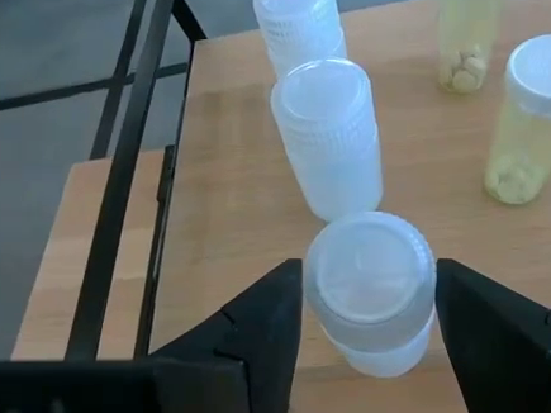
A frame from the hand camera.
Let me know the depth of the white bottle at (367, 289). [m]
Approximately 0.090 m.

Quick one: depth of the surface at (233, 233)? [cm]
Approximately 18.6 cm.

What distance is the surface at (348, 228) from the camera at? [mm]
Approximately 96 mm.

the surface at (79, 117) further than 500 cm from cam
No.

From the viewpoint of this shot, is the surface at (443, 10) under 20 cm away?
Yes.

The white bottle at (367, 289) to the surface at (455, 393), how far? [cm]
Approximately 21.3 cm.

